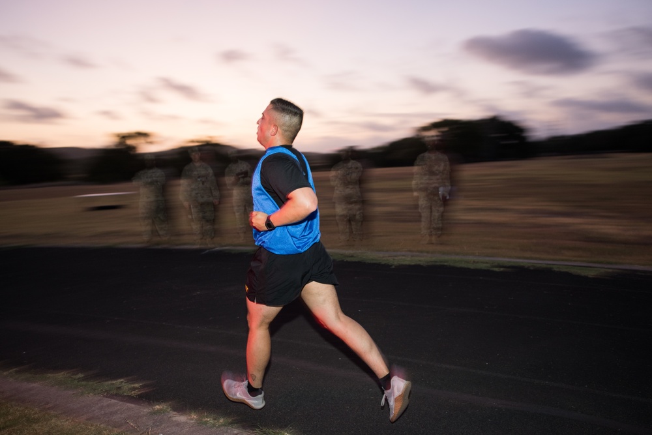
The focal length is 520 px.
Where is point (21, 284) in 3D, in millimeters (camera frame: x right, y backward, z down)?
(-4500, -7723, 991)

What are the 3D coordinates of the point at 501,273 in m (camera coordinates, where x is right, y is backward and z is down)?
(2.31, -6.87, 0.74)

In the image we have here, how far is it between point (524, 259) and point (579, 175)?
2537 centimetres

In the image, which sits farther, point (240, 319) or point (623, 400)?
point (240, 319)

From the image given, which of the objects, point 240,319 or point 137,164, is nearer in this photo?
point 240,319

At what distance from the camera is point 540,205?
17797 mm

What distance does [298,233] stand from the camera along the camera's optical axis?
2.85 m

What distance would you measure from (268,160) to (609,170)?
34.0 m

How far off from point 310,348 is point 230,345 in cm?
70

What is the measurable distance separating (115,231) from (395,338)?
13876mm

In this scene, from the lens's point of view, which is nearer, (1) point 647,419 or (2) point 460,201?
(1) point 647,419

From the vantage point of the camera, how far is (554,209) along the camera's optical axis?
1645 cm

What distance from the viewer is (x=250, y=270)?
2.97 m

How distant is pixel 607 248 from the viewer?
9516 millimetres

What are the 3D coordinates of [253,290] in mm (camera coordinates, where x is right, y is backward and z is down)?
(-404, -2904, 405)

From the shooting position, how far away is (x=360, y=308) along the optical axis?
5.52 meters

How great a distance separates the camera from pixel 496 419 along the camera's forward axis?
304 cm

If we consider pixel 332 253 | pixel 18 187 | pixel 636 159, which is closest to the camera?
pixel 332 253

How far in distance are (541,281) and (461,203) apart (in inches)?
542

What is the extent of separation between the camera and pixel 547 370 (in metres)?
3.73

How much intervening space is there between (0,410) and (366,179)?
801cm

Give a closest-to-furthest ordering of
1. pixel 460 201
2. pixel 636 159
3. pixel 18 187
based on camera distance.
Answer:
pixel 460 201, pixel 636 159, pixel 18 187

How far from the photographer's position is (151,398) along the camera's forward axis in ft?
11.3
